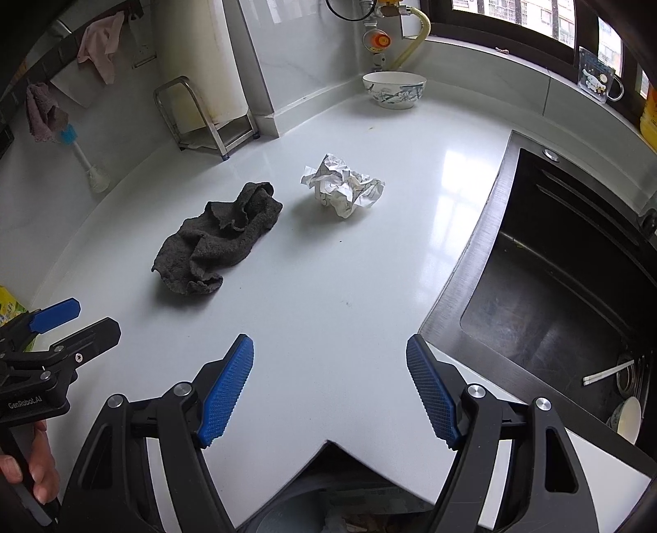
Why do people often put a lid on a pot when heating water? A lid traps heat and steam, so the water boils sooner.
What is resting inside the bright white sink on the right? The sink is dark, not white; it holds a few dishes or utensils.
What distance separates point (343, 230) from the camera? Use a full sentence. Point (343, 230) is at a depth of 9.1 in.
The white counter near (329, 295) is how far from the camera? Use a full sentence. The range from the camera to the white counter near (329, 295) is 7.7 in.
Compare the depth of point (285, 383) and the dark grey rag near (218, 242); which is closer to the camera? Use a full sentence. Of point (285, 383) and the dark grey rag near (218, 242), nearest the camera position is point (285, 383).
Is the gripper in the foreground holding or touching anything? No, its jaws are open and nothing is between them.
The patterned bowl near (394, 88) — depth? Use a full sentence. In camera coordinates, the patterned bowl near (394, 88) has a depth of 12.5 in.
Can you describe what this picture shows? It shows a kitchen corner with a counter, a sink, a few loose items and black gripper jaws in the foreground.
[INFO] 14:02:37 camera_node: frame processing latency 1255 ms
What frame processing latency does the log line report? The log line reports a latency of 1255 ms.
